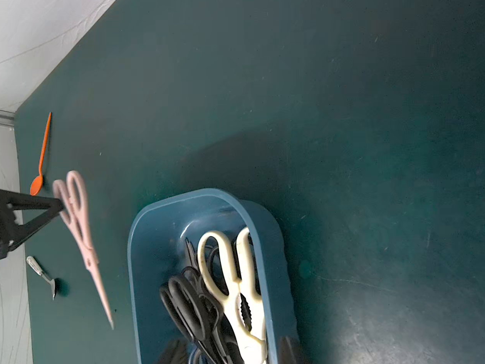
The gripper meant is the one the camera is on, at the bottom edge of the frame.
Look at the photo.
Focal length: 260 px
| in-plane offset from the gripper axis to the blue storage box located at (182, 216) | Left 4.5 centimeters, down 4.9 centimeters. |
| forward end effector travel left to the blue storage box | 19.6 centimeters. |
